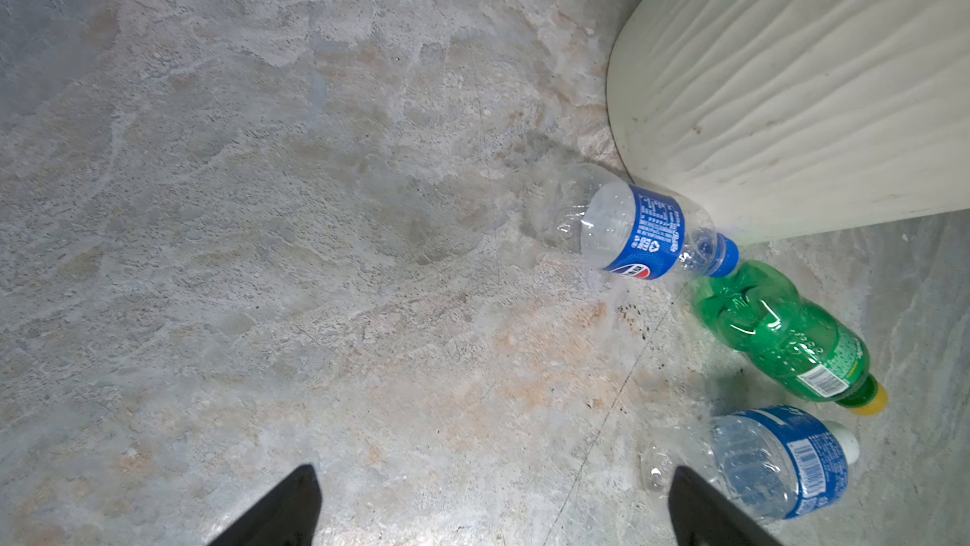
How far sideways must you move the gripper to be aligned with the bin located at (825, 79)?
Centering the tool tip on the bin located at (825, 79) calls for a sideways translation of 15.0 centimeters right.
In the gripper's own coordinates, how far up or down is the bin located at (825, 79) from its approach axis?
The up/down move of the end effector in its own frame that lines it up with the bin located at (825, 79) is 8.7 centimeters up.
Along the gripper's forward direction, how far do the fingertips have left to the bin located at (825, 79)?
Along the gripper's pointing direction, the bin located at (825, 79) lies ahead of the fingertips by 11.7 centimeters.
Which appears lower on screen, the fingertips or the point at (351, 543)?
The point at (351, 543) is lower in the camera image.
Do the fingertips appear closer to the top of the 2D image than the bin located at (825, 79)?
No.
